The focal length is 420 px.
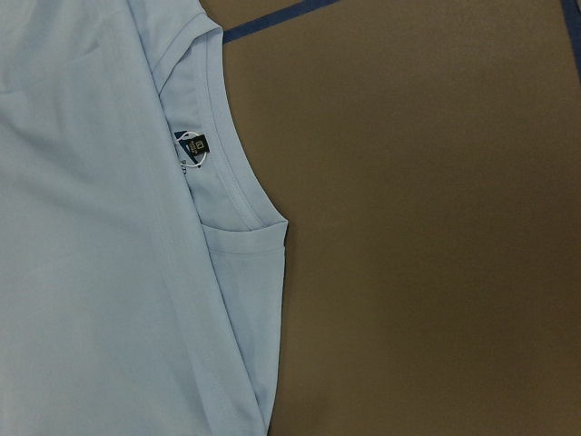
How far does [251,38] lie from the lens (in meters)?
0.319

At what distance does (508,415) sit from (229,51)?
0.311 m

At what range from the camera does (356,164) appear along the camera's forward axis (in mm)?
285

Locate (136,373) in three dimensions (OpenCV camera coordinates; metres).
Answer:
(-0.122, 0.124, 0.331)

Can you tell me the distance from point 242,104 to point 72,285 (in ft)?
0.695

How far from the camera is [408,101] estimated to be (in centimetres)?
27.6

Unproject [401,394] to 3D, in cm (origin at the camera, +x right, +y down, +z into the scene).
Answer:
(6.9, 11.2, 26.4)

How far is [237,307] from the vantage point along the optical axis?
0.306 meters

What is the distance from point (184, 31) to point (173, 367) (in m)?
0.264

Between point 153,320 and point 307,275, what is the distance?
0.430ft

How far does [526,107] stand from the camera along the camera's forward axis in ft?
0.825

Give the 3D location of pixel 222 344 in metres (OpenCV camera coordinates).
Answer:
(-0.050, 0.094, 0.307)

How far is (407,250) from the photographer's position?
10.61 inches

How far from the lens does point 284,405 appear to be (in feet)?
0.947

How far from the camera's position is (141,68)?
352 mm

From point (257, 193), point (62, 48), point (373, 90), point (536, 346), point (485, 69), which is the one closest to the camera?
point (536, 346)

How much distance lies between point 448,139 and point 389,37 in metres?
0.081

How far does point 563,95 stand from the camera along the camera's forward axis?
24.5 centimetres

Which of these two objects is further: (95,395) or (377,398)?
(95,395)

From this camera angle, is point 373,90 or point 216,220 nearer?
point 373,90

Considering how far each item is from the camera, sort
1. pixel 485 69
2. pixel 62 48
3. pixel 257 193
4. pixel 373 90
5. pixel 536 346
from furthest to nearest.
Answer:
pixel 62 48 → pixel 257 193 → pixel 373 90 → pixel 485 69 → pixel 536 346

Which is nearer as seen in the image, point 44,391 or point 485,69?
point 485,69

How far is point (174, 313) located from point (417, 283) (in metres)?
0.181
